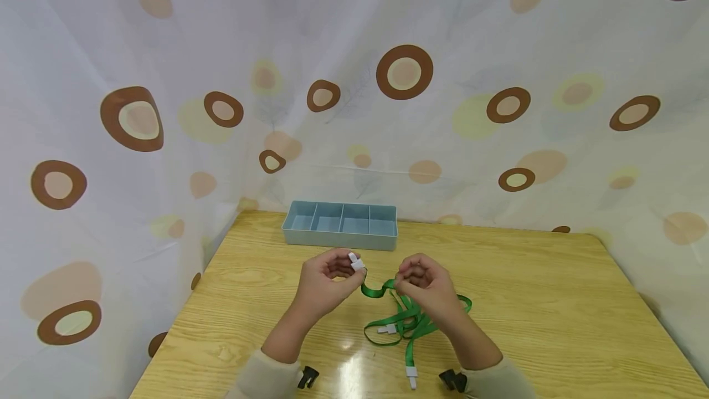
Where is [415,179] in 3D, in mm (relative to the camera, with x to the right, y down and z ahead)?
(163, -57, 668)

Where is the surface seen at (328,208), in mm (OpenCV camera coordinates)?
(-54, 24, 771)

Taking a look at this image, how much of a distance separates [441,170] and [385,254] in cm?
26.5

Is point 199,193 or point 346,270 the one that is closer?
point 346,270

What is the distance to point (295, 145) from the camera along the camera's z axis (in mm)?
634

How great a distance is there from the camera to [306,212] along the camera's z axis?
0.80 m

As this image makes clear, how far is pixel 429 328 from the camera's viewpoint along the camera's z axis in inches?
21.56

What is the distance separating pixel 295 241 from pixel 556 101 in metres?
0.64

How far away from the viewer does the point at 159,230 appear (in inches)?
19.26

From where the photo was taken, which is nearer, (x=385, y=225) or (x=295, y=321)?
(x=295, y=321)

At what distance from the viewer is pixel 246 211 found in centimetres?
83.3

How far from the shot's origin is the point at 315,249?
706 millimetres

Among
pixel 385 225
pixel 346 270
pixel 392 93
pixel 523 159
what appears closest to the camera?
pixel 346 270

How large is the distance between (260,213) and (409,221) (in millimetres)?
431

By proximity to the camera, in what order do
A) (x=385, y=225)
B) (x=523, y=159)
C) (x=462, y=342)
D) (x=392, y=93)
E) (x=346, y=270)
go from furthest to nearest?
(x=385, y=225)
(x=523, y=159)
(x=392, y=93)
(x=346, y=270)
(x=462, y=342)

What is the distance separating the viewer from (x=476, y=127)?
0.56 metres

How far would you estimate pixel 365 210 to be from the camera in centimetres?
75.1

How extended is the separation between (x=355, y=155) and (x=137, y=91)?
403 millimetres

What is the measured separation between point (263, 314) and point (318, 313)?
0.841 feet

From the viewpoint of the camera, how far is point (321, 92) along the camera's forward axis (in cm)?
52.7

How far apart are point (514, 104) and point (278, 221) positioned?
2.066 ft

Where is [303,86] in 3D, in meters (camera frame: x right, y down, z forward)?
(-0.086, -0.246, 0.531)

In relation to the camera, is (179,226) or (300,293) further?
(179,226)
